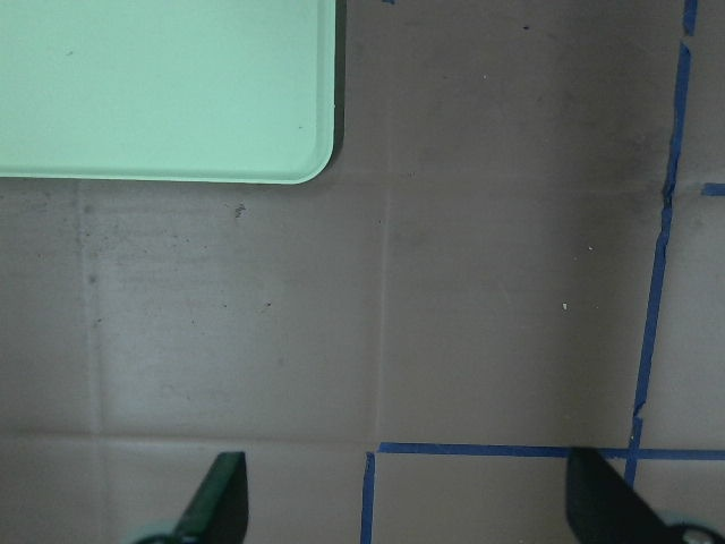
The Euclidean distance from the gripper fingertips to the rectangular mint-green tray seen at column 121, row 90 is 37.9 cm.
